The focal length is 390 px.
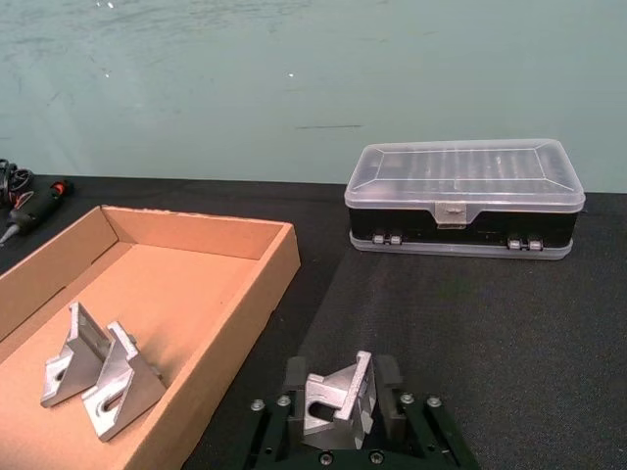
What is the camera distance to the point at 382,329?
0.244m

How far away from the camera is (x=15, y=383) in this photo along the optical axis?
0.253 meters

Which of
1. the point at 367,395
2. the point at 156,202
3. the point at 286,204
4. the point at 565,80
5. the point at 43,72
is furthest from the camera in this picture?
the point at 43,72

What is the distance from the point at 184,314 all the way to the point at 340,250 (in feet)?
0.424

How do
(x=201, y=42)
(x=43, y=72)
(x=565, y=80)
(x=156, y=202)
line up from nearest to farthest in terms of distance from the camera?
(x=156, y=202), (x=565, y=80), (x=201, y=42), (x=43, y=72)

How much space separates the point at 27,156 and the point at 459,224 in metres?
1.193

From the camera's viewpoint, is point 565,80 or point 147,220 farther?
point 565,80

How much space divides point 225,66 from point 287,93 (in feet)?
0.393

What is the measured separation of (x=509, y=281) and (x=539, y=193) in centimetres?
6.1

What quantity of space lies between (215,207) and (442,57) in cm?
38.7

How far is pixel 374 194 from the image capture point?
281 millimetres

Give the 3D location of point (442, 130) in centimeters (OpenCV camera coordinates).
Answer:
(20.4, -16.6, 60.5)

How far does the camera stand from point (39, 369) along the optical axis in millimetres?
259

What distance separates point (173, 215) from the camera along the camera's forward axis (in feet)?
1.072

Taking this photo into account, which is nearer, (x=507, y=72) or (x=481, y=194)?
(x=481, y=194)

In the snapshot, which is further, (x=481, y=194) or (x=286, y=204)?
(x=286, y=204)

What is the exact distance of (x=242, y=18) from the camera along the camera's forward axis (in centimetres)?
60.6

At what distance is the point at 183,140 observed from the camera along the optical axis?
80.8 centimetres

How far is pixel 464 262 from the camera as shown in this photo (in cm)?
28.0

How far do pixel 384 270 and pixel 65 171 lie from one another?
1.051 meters

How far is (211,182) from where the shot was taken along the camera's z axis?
452 millimetres

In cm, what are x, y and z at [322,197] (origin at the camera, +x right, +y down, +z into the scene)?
(1.0, -3.9, 38.5)

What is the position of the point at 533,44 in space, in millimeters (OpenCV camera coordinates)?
(286, -248, 495)
